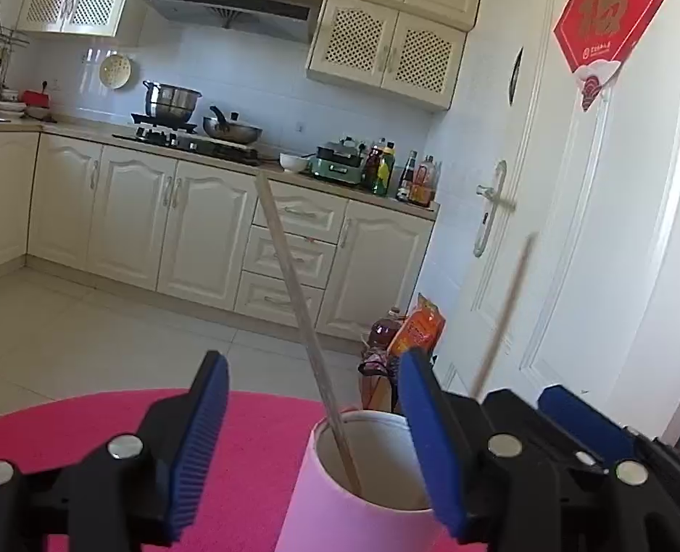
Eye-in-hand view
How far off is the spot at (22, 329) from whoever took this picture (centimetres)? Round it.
145 centimetres
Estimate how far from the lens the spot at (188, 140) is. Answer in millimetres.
1990 millimetres
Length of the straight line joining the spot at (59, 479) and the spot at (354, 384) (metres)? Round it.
1.85 metres
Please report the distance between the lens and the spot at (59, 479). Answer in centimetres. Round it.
7 centimetres
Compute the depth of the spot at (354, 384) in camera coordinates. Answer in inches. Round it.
73 inches
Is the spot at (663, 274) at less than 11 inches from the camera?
no
